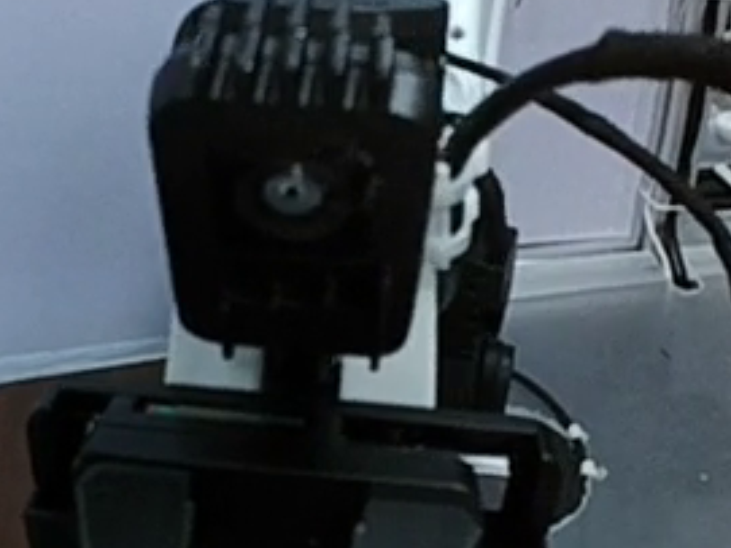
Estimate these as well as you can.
How far off is point (686,282) from whoever took this picture? (in centimetres) Leave out the unit.
65.9

Find the depth of point (225,17). (in centimetres) Leave out the unit.
10.8

Give me the range from the camera to point (546,438). (in centimetres) Leave out the unit.
16.6

Point (708,365) vs point (217,49): is the first one farther from the camera?
yes

Taking depth into account, what's the distance between point (225,17) and point (246,298)? (in centimetres) Leave out the unit.
4.0

the depth at point (246,298)? (in centimetres) Leave out the unit.
12.6

For this image, determine the depth of point (335,157). (in centimetres) Leave out the unit.
10.6

